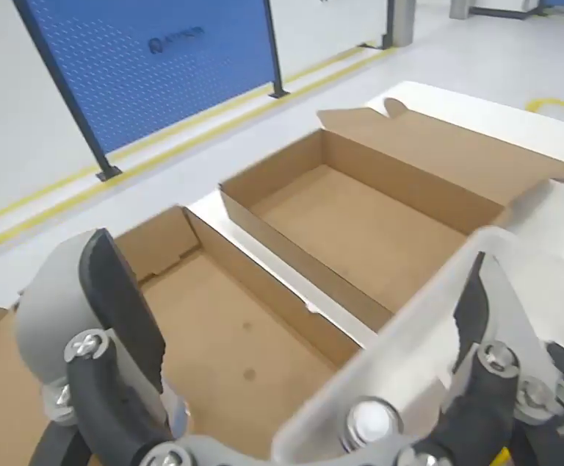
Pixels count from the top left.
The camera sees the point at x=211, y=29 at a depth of two hundred thirty-one centimetres.
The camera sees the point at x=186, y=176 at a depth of two hundred twelve centimetres.
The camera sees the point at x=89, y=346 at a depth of nine centimetres.
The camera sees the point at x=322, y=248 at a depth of forty-eight centimetres.
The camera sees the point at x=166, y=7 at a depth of two hundred six centimetres.
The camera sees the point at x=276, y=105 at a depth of two hundred sixty-seven centimetres.
